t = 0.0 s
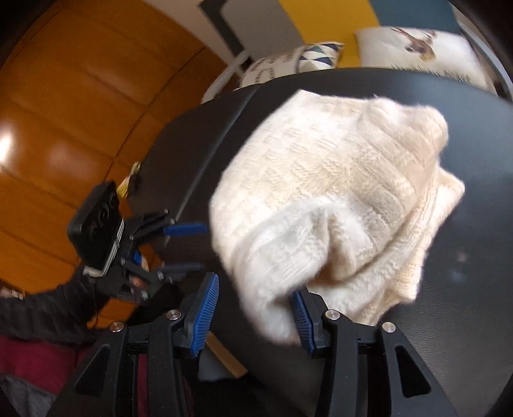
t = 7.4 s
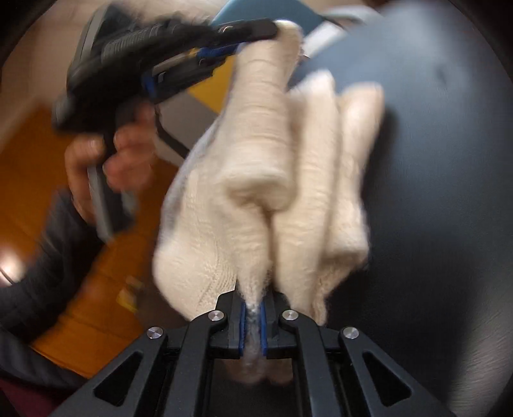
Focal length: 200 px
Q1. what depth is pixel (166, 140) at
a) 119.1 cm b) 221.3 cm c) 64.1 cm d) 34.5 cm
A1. a

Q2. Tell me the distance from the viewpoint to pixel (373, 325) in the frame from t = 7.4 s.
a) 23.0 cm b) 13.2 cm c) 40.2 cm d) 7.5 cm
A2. d

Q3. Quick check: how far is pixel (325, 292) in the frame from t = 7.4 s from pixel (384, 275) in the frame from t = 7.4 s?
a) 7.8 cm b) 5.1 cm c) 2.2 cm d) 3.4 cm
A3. d

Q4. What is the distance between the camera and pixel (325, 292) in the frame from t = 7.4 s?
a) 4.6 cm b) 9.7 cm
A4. b

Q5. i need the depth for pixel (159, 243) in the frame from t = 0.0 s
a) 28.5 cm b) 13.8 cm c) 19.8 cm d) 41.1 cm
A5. d

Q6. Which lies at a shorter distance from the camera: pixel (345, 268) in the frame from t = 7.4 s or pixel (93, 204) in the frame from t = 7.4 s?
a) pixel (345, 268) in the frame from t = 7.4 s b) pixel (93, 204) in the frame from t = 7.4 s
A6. a

